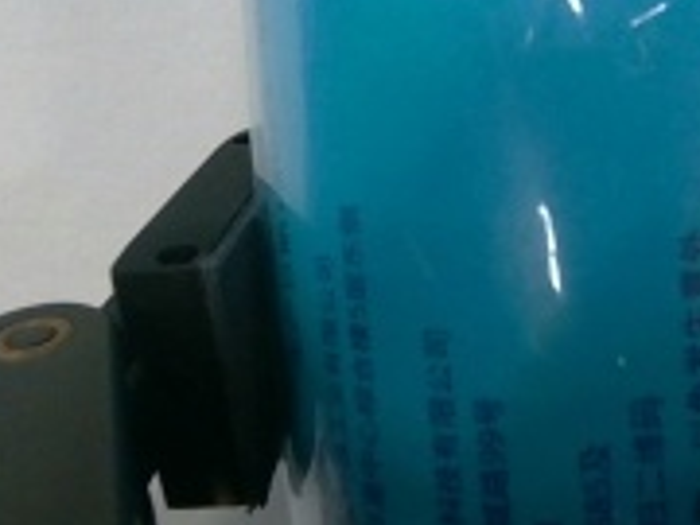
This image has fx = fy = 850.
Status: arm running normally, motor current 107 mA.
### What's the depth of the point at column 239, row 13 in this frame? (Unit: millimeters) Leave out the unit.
117

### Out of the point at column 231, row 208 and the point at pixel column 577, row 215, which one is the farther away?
point at column 231, row 208

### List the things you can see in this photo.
A shiny blue package with dark printed characters, a black gripper part and a pale background.

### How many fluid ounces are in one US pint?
16 fluid ounces

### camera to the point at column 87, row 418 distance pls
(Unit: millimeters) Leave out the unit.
68

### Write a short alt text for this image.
Close-up of a black gripper part beside a glossy blue package with dark printed text.

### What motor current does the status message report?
The status message reports a motor current of 107 mA.

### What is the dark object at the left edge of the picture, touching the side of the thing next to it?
A black gripper finger

